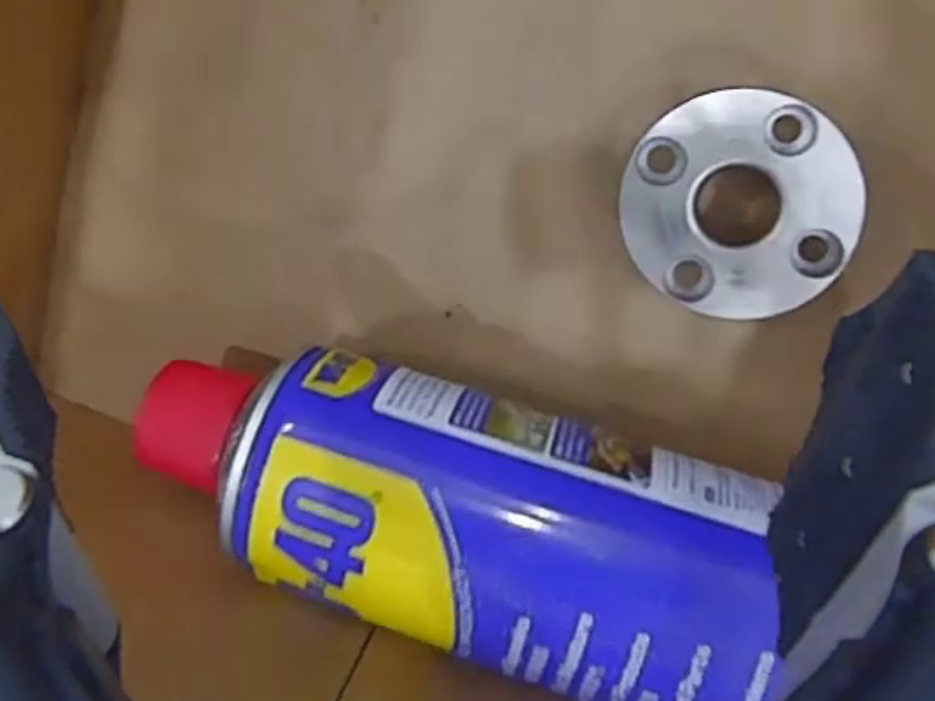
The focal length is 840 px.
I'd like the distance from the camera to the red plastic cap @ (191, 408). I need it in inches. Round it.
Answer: Maybe 9 inches.
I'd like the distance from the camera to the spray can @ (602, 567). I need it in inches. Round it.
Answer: Maybe 7 inches.
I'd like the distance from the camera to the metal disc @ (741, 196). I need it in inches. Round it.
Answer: Maybe 8 inches.
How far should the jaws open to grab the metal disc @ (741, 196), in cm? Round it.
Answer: Roughly 6 centimeters.
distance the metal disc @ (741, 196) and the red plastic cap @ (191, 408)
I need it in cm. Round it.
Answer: I'd say 15 centimeters.
